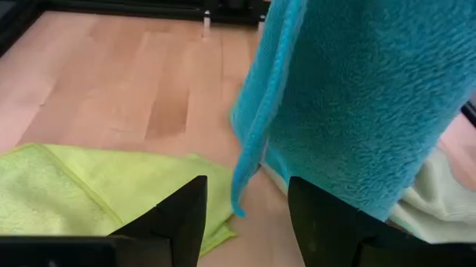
Please estimate how far the towel @ x=54, y=189 lies ahead of the gripper tips along its pointing axis. [centimetres]

12.9

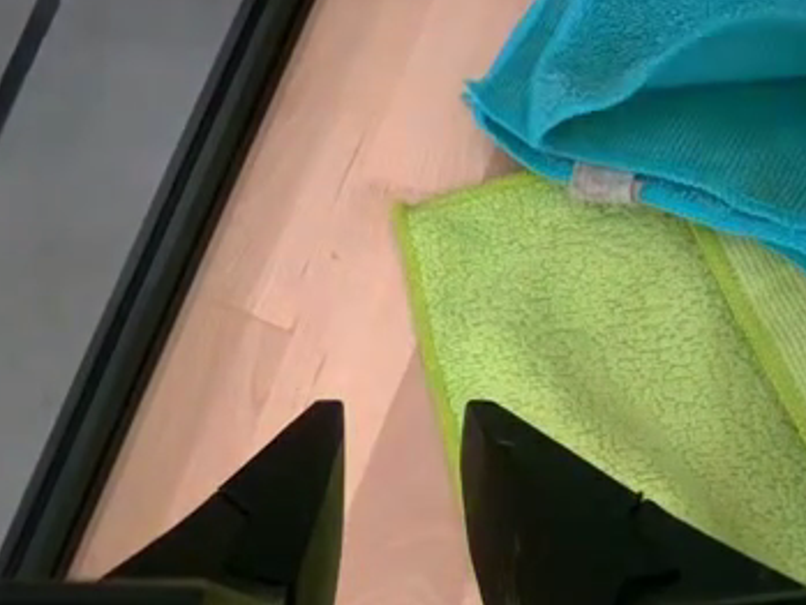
Please estimate how far the teal towel @ x=673, y=77 lies ahead of the gripper tips along its pointing axis. [centimetres]

15.3

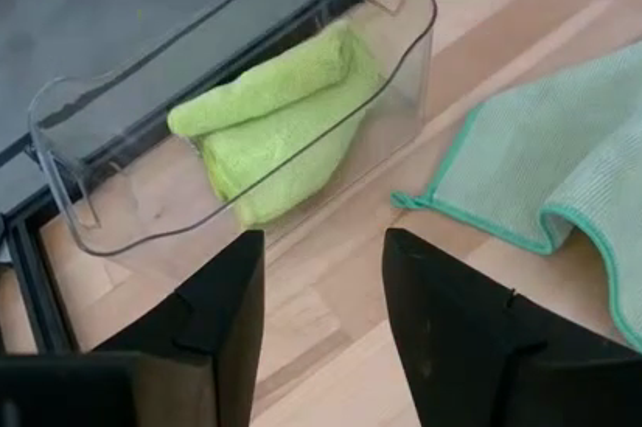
Please estimate how far the lime green towel @ x=254, y=120 lies ahead of the gripper tips along its pointing axis. [centimetres]

27.8

